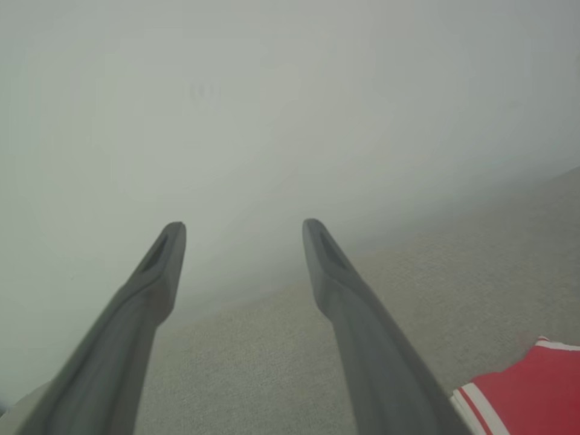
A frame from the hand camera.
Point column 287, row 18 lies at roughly 0.40 m from the camera.
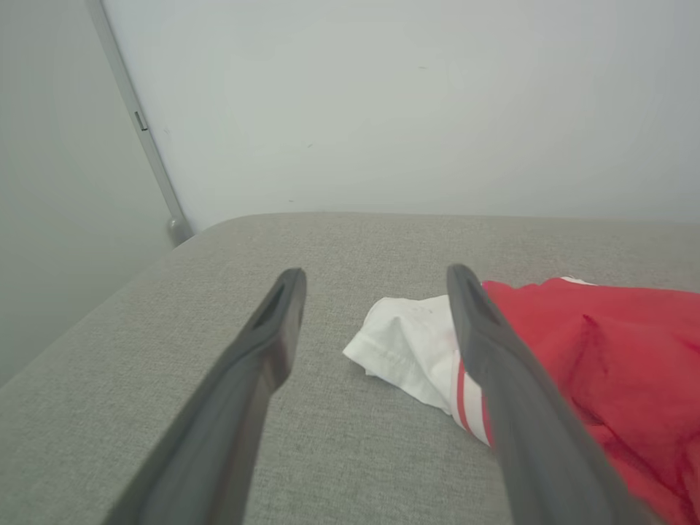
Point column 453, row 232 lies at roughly 0.40 m from the camera.
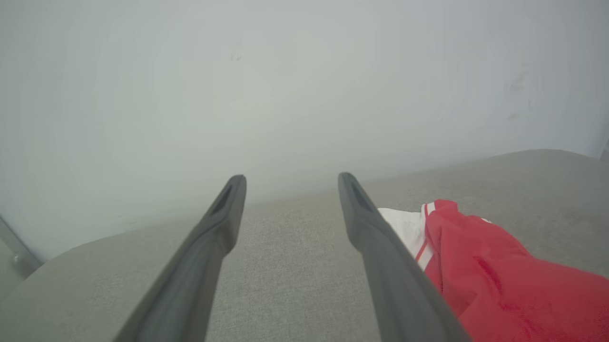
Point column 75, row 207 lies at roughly 0.55 m from the camera.
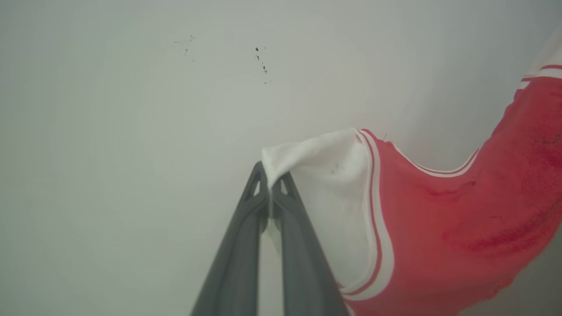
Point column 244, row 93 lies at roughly 0.37 m from the camera.
